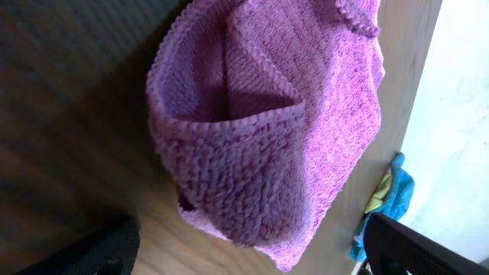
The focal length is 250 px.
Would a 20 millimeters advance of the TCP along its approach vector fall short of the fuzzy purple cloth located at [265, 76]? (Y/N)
N
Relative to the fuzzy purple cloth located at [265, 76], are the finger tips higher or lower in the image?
lower
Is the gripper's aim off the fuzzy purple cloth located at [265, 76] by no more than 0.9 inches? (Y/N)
N
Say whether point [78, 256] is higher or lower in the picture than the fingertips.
lower
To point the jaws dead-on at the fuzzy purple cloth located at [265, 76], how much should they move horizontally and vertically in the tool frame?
7 millimeters to the right, 55 millimeters up
